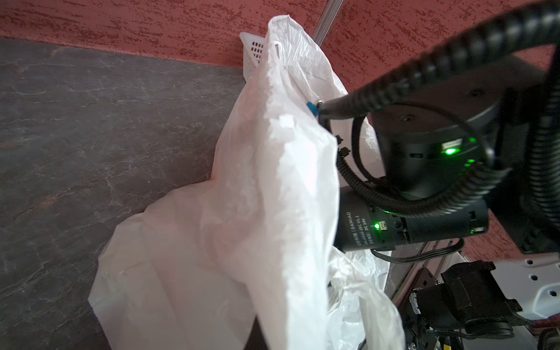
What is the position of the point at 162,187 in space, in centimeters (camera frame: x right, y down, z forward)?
(-18.4, 2.1, 31.3)

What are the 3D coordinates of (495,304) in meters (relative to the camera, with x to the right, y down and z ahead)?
(0.290, 0.163, 0.260)

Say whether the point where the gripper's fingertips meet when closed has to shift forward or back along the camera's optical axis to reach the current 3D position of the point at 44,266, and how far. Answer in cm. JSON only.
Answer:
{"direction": "forward", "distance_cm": 11.5}

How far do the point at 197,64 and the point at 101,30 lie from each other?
207 millimetres

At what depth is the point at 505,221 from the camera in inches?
5.26

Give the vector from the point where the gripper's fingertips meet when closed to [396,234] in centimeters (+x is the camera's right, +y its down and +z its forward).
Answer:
(9.1, -0.7, 5.6)

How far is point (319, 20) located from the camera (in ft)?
2.384

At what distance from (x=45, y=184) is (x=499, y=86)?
1.431 feet

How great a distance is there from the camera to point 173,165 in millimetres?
345

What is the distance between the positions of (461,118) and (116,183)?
38.0 cm

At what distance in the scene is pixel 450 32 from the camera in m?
0.503

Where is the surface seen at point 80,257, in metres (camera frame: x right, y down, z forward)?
(-0.227, 0.091, 0.226)

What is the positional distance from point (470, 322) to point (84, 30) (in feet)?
2.786

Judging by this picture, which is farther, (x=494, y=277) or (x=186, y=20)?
(x=186, y=20)

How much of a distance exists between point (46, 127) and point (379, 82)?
17.53 inches

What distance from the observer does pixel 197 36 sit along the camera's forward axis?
542mm

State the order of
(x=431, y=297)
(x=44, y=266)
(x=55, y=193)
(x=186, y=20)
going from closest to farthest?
(x=44, y=266) → (x=55, y=193) → (x=431, y=297) → (x=186, y=20)

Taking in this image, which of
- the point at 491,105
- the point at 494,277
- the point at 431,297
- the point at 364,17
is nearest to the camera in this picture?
the point at 491,105

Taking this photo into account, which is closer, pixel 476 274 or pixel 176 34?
pixel 476 274

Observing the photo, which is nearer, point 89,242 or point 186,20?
point 89,242

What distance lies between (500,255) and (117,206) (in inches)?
33.69

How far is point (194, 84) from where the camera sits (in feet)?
1.660

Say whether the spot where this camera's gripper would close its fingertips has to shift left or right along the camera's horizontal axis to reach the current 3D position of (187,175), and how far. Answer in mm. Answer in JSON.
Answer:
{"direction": "left", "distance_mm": 159}

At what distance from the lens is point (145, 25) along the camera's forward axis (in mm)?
467

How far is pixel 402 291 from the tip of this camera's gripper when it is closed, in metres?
0.425

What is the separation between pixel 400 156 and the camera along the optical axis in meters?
0.110

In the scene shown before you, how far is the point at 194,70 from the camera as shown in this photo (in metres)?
0.543
